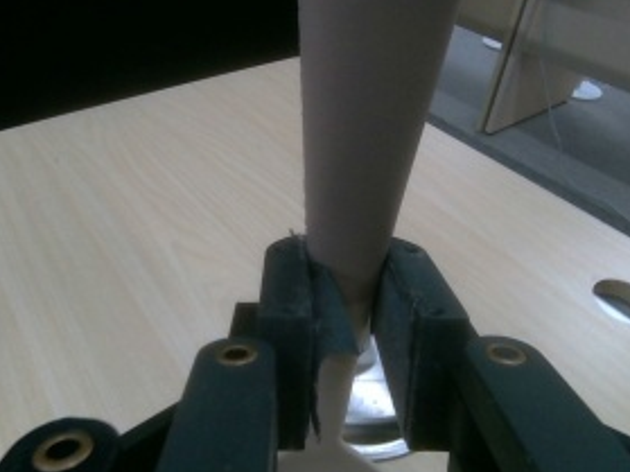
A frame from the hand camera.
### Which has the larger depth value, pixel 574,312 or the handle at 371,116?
Pixel 574,312

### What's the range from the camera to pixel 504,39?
Approx. 175.5 centimetres

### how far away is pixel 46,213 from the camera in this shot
Approx. 44.1 centimetres

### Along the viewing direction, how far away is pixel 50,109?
Approx. 69.6 centimetres

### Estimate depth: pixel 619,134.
Approx. 208.6 centimetres

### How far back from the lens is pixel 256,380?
Approx. 6.4 centimetres

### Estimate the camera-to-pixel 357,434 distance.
Approx. 30.1 centimetres

